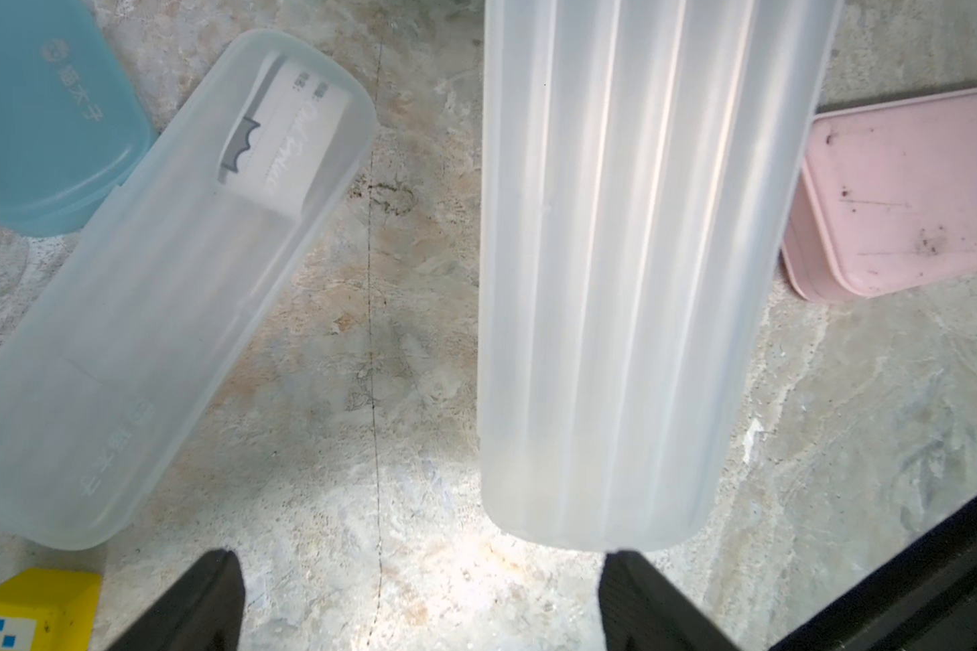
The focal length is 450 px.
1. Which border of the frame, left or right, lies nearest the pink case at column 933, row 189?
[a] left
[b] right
b
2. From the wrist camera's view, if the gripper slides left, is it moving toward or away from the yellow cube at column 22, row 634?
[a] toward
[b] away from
a
